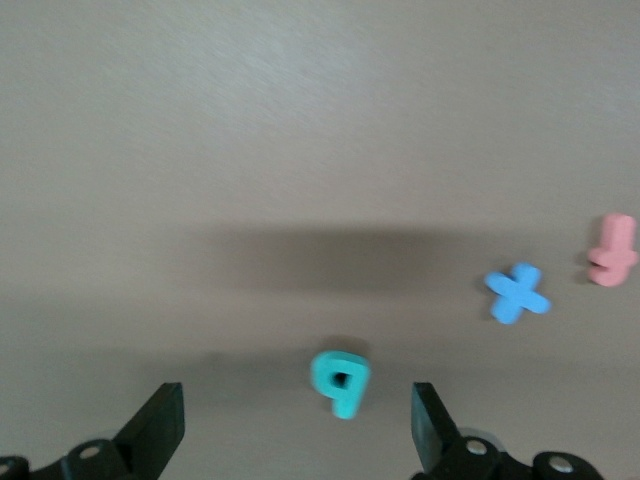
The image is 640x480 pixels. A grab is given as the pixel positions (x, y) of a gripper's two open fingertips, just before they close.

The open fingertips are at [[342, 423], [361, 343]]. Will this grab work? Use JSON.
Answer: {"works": true}

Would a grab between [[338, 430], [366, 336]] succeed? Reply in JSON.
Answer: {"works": true}

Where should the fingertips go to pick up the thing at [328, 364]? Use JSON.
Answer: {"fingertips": [[290, 369], [381, 392]]}

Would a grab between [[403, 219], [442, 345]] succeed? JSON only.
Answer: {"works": false, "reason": "misses"}

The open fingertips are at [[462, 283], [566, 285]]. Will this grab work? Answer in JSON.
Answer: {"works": true}

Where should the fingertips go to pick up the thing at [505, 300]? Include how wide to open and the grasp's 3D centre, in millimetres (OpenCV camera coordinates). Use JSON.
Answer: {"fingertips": [[500, 224], [522, 353]], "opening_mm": 68, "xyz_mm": [91, 23, 186]}

